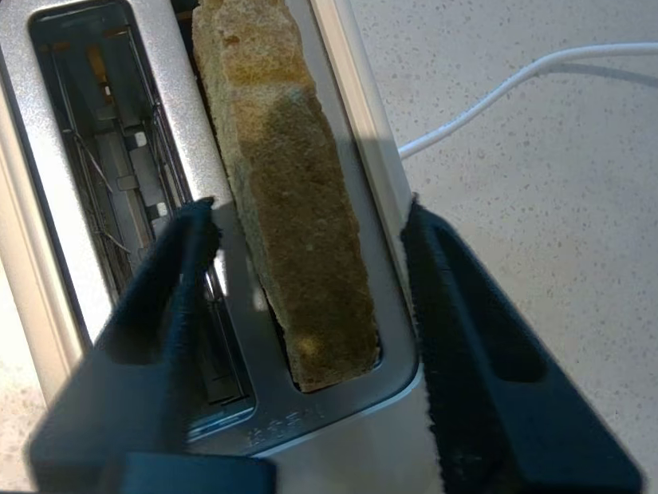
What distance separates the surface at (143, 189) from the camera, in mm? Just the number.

146

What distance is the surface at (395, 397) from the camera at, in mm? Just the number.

160

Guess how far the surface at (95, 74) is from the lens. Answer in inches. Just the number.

5.6

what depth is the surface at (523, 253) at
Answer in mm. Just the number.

377

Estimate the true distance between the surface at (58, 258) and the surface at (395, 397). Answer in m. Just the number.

0.108

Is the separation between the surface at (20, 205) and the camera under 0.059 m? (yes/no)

No.

